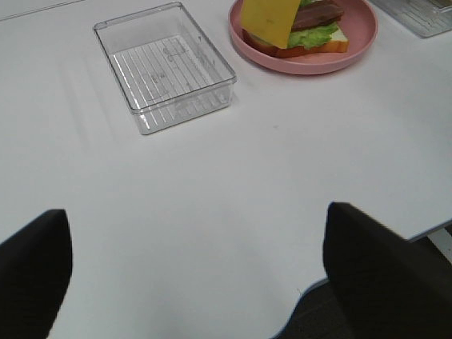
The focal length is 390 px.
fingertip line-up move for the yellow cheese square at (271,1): 4 inches to the right / 2 inches up.
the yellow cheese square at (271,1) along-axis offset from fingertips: 16 inches.
